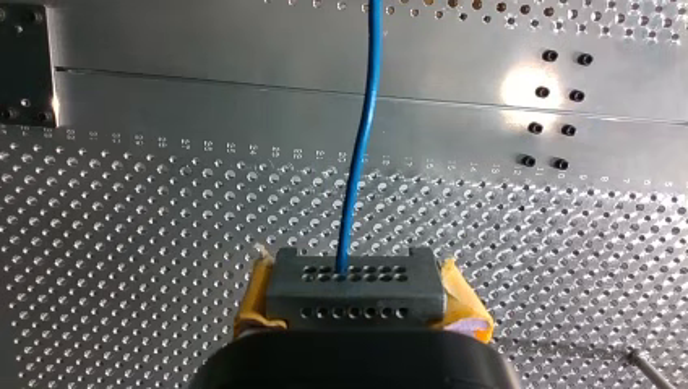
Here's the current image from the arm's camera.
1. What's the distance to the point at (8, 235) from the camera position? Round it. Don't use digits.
forty-six centimetres
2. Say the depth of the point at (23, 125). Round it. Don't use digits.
forty-three centimetres
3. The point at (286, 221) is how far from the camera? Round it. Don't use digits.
forty-six centimetres
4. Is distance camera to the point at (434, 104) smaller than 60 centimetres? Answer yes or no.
yes
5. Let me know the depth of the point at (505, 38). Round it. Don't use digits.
forty-one centimetres
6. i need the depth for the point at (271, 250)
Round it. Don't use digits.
forty-seven centimetres
